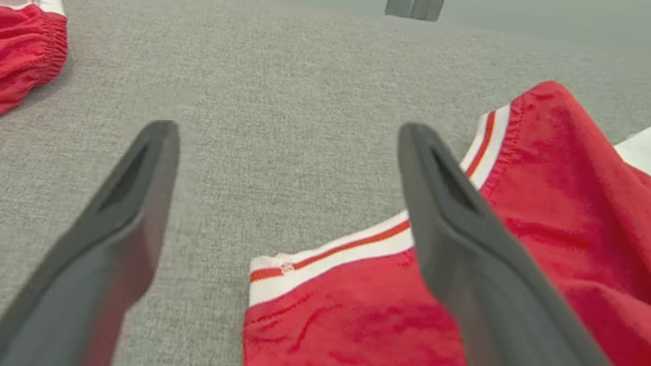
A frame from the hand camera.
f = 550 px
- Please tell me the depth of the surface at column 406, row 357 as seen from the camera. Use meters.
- 0.194 meters
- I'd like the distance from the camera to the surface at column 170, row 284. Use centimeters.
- 20.4 centimeters
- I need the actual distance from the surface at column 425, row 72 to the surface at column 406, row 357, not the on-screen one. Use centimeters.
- 21.2 centimeters
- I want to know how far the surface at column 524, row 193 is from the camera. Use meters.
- 0.261 meters
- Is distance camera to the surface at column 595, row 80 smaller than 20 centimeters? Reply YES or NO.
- NO
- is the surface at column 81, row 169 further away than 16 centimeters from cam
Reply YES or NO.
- YES
